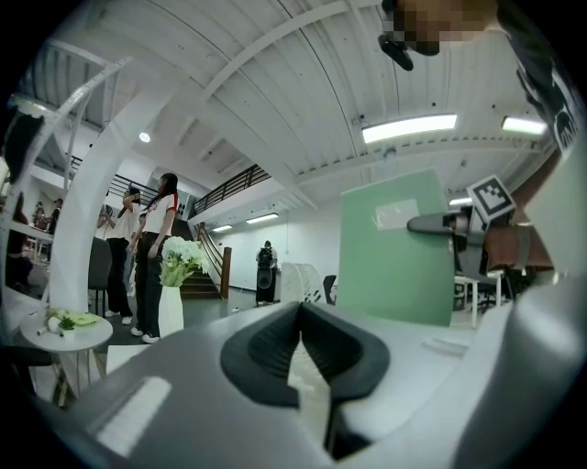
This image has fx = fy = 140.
Of the point at (282, 285) and the point at (272, 208), the camera is farther from the point at (272, 208).
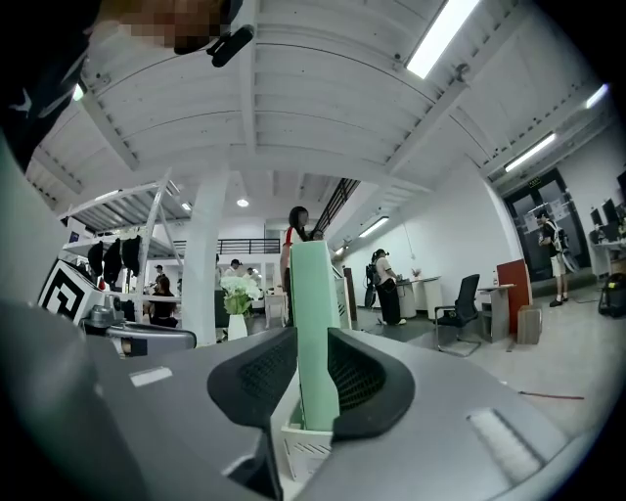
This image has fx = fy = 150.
Of the point at (329, 233) and the point at (359, 315), the camera is farther from the point at (329, 233).
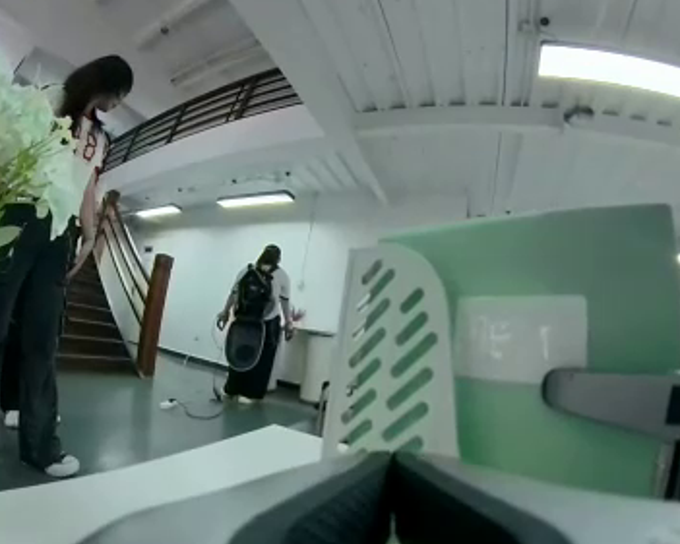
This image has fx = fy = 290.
Of the point at (130, 204) and the point at (514, 122), the camera is farther from the point at (130, 204).
